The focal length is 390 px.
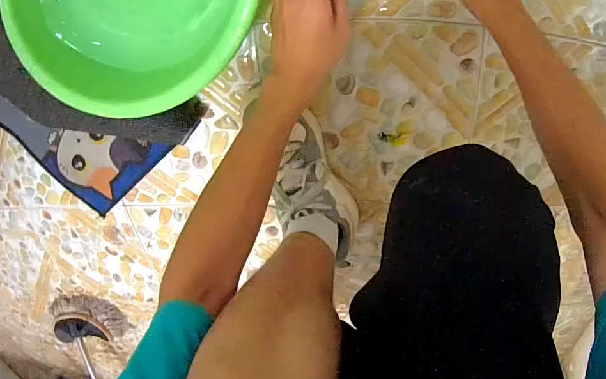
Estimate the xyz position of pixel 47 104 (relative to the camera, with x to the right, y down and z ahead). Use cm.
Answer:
(-42.8, -14.7, 54.2)

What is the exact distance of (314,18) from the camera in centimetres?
35.6

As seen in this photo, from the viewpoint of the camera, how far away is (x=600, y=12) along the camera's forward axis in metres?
0.381

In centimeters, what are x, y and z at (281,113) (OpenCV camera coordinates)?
(-2.1, -7.4, 37.6)

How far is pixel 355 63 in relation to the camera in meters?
0.493

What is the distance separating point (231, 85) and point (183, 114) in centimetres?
9.2

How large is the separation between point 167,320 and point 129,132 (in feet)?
1.260

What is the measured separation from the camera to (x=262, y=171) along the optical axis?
0.372m

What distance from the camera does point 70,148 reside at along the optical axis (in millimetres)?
597

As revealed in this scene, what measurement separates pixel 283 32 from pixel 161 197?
406 mm

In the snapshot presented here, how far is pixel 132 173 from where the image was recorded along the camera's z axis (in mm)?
632

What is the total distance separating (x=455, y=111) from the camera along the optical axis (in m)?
0.518

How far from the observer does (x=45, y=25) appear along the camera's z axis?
0.398 meters

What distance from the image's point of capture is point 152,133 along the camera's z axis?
577 mm

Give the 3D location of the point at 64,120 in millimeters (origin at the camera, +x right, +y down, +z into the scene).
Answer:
(-400, -121, 560)
